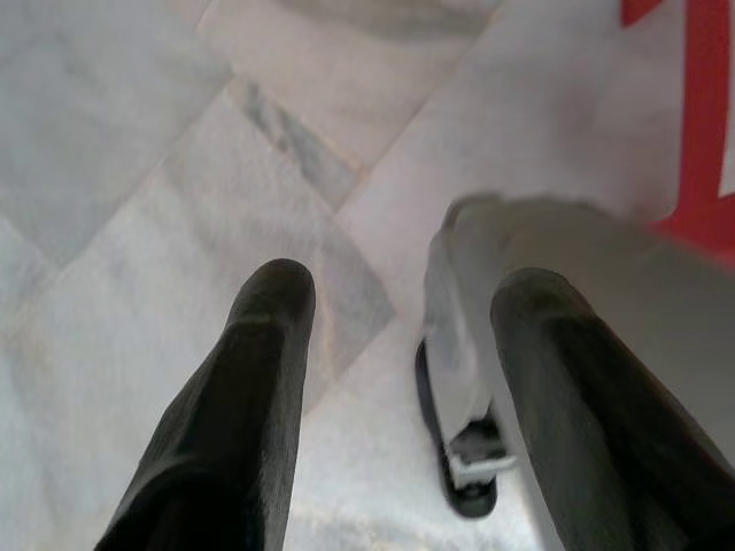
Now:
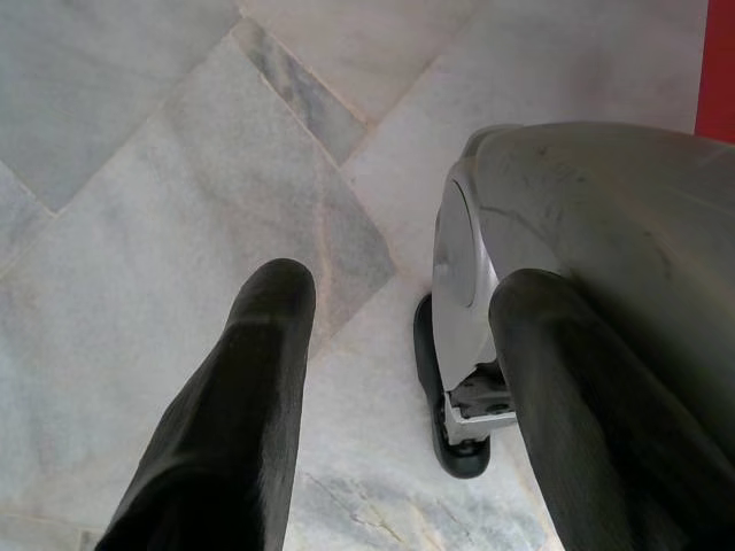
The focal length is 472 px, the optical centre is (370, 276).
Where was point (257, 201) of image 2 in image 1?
[257, 251]
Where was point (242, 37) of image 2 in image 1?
[236, 92]
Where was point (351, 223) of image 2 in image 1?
[350, 268]
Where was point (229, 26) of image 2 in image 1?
[223, 83]
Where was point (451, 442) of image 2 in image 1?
[457, 485]
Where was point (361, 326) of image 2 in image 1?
[363, 369]
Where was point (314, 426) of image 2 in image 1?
[321, 470]
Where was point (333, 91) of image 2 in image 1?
[326, 140]
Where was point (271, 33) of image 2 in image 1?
[264, 88]
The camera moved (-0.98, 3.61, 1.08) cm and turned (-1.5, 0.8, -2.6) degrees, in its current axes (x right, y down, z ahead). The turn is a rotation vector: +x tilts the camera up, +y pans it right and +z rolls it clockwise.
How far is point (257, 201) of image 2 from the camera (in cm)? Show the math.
Match in image 1: (257, 251)
Lens distortion: small
Corrected for the turn = (257, 251) rotated by (1.5, -0.8, 2.6) degrees = (251, 233)
Parallax in y = 233 - 201 = 32 px
Pixels from centre = 233 - 276 = -43 px
Depth = (focal length * move down - pixels from centre * move ahead) / parallax = (472 * 3.61 - (-43) * 1.08) / 32 = (1703.92 - (-46.44)) / 32 = 1750.36 / 32 = 54.7 cm
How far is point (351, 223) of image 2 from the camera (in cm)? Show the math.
Match in image 1: (350, 268)
Lens distortion: small
Corrected for the turn = (350, 268) rotated by (1.5, -0.8, 2.6) degrees = (344, 255)
Parallax in y = 255 - 223 = 32 px
Pixels from centre = 255 - 276 = -21 px
Depth = (focal length * move down - pixels from centre * move ahead) / parallax = (472 * 3.61 - (-21) * 1.08) / 32 = (1703.92 - (-22.68)) / 32 = 1726.6 / 32 = 54.0 cm
